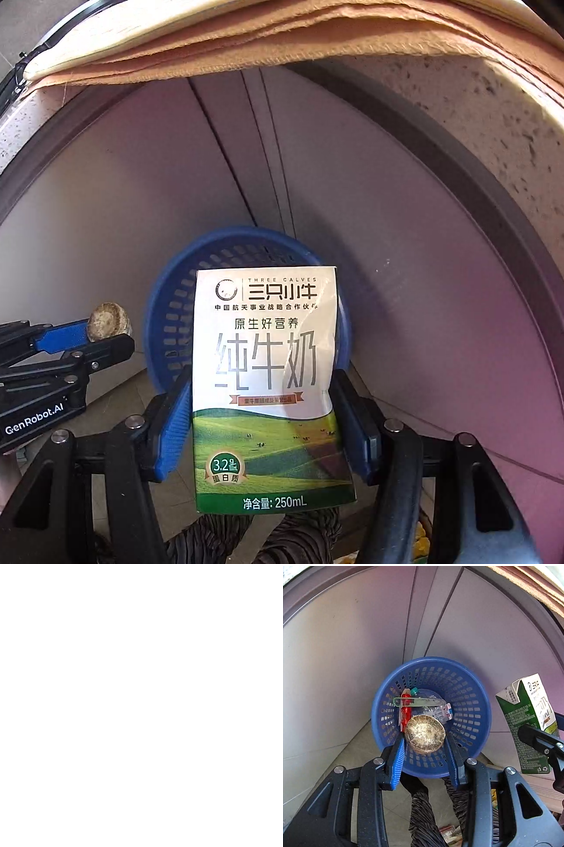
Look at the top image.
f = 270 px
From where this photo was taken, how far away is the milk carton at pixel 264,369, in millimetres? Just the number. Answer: 98
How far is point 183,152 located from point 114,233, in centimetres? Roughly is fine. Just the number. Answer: 13
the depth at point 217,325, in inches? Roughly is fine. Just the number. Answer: 4
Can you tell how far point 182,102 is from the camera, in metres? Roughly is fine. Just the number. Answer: 0.20
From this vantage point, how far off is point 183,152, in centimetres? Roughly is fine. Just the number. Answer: 25
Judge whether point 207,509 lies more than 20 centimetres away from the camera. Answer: No
